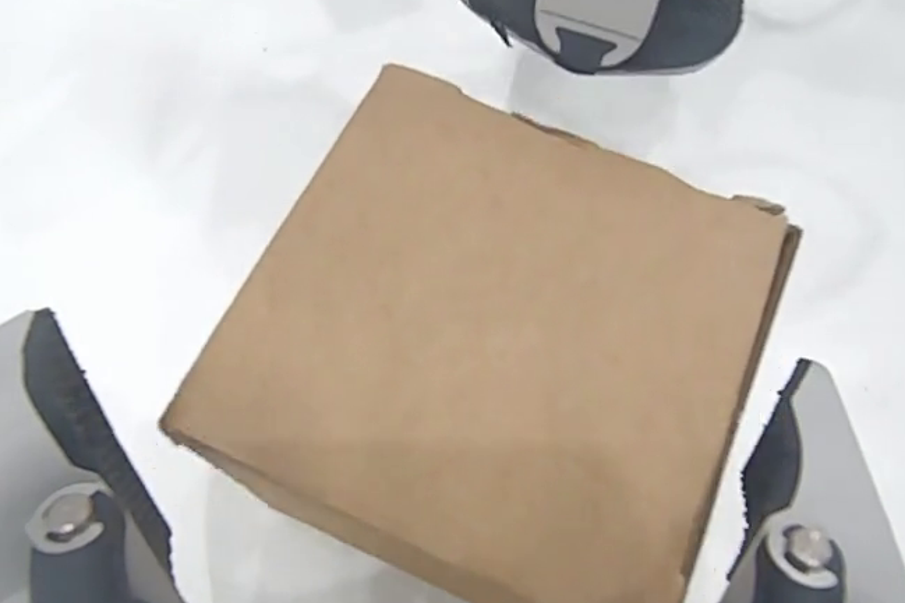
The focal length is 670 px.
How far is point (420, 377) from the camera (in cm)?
10.0
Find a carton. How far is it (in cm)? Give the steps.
Pixel: (494, 370)
Edges: (253, 269), (730, 448)
Size in pixels = √((730 - 253)² + (448 - 269)²) = 509 px
Real size ≈ 7.9 cm
Distance = focal length · real size / size in pixels = 670 · 7.9 / 509 = 10.4 cm
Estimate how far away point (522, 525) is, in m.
0.094
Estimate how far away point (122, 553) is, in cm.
7.9
